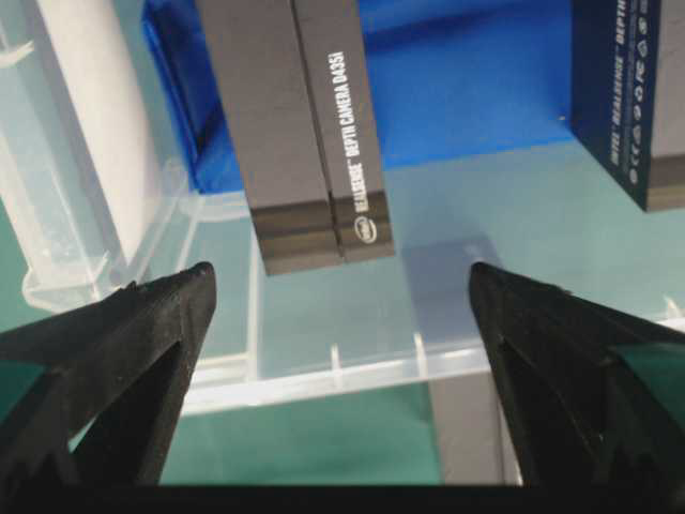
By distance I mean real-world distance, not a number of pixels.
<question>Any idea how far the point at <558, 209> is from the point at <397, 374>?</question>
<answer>12.1 cm</answer>
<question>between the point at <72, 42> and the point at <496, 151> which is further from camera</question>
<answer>the point at <496, 151></answer>
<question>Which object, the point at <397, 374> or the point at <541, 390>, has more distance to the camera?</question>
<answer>the point at <397, 374></answer>
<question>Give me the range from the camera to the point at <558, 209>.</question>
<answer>31.1 cm</answer>
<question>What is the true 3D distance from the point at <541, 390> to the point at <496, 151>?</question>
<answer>23.2 cm</answer>
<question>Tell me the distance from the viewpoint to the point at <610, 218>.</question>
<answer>29.9 cm</answer>
